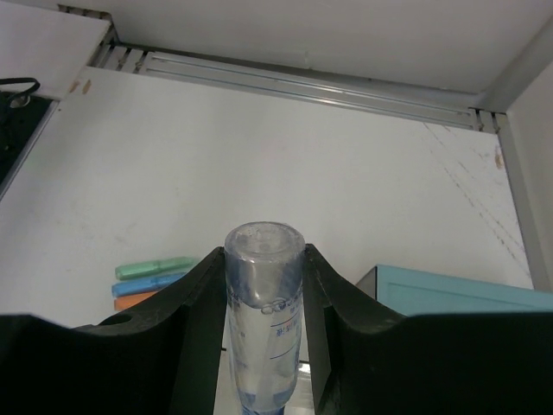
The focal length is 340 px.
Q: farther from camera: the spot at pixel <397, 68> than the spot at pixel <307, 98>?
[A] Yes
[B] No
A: A
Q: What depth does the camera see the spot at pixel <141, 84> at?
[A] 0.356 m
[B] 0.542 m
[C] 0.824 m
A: B
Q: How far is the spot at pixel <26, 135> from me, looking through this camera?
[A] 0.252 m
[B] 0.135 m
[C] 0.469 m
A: C
